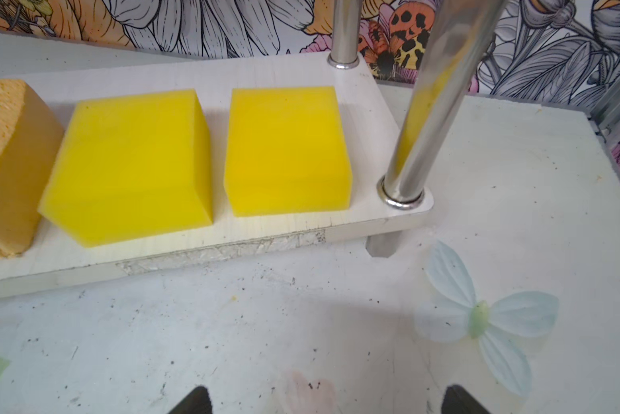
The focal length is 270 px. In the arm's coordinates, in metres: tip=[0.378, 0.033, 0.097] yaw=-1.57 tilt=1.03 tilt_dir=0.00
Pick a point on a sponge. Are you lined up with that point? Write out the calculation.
Sponge: pixel (128, 185)
Where the gripper would land if lowered vertically: (323, 413)
Offset right in the image ≈ -0.098 m
Offset up in the image ≈ 0.089 m
Image right, in the arm's axes = (cos(yaw), sin(yaw)) = (cos(-1.57), sin(-1.57)) = (0.001, -1.000)
Image up, in the arm's axes = (-sin(yaw), cos(yaw)) = (1.000, 0.001)
Move = offset right * image right + offset up * image up = -0.098 * (0.001, -1.000) + 0.089 * (1.000, 0.001) = (0.089, 0.098) m
Target = tip + move = (0.378, 0.033) + (0.089, 0.098) = (0.467, 0.131) m
Length of the move = sqrt(0.089^2 + 0.098^2) = 0.132 m
Lined up (within 0.02 m)? 0.132 >= 0.02, so no
